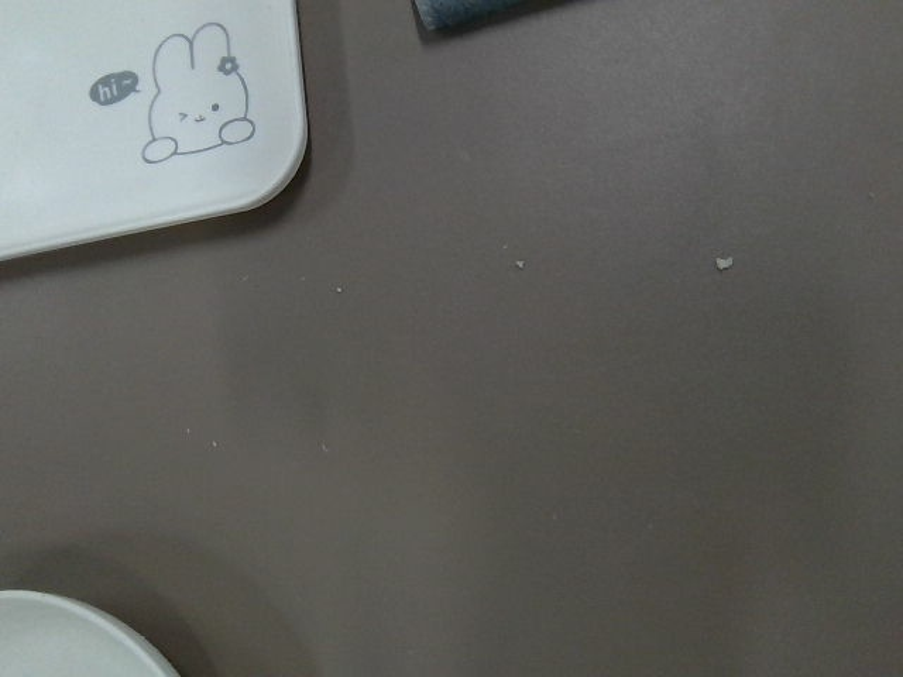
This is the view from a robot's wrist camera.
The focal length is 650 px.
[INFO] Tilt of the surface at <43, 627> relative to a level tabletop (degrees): 37
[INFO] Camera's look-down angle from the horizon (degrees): 75
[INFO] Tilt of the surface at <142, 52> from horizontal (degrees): 1
